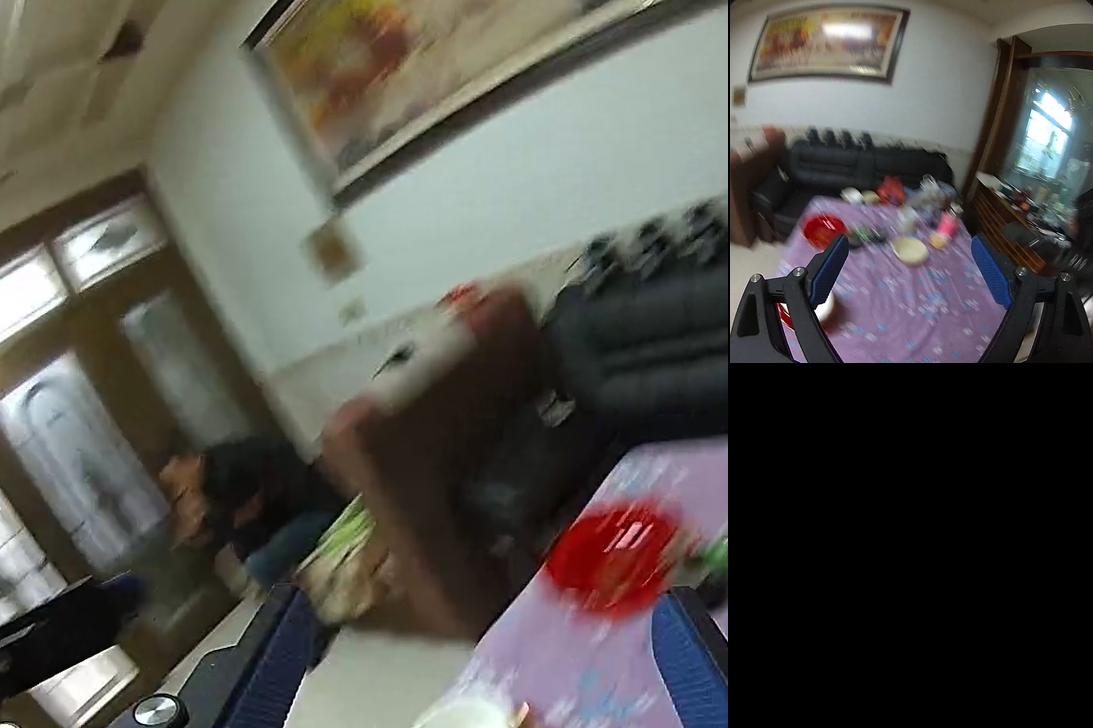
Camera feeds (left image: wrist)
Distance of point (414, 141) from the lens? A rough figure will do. 220 cm
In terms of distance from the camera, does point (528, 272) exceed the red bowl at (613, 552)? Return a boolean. true
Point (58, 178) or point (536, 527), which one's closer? point (536, 527)
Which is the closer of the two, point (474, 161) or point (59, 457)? point (474, 161)
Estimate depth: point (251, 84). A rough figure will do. 266 cm
